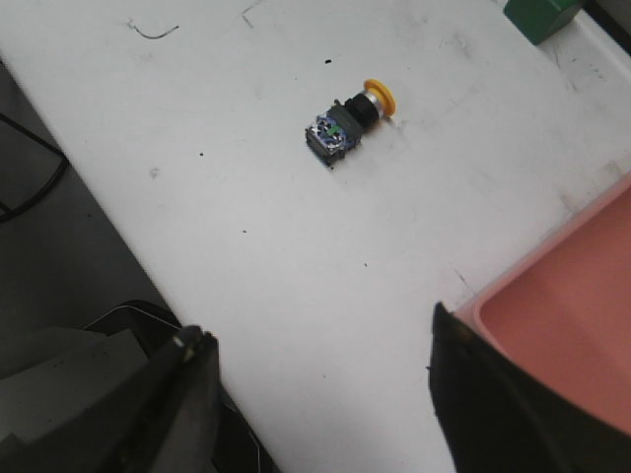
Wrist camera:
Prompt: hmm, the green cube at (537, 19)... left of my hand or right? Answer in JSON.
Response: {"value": "right"}

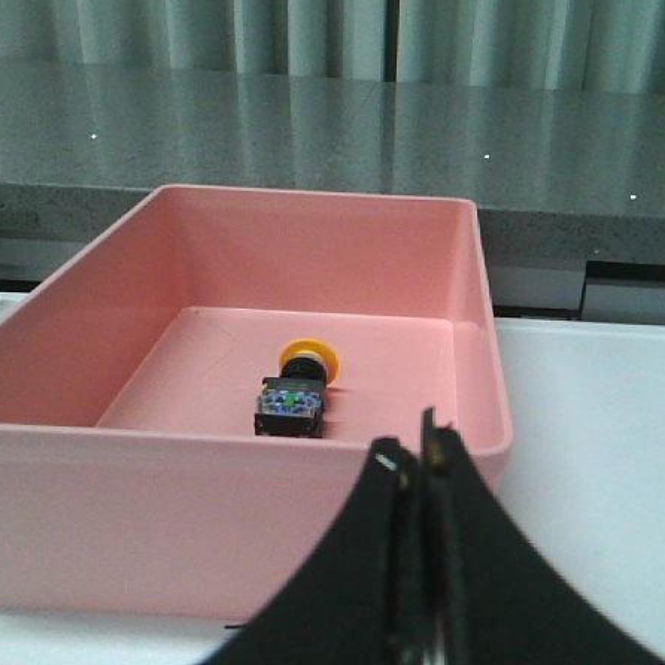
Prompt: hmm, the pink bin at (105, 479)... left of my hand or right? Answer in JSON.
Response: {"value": "left"}

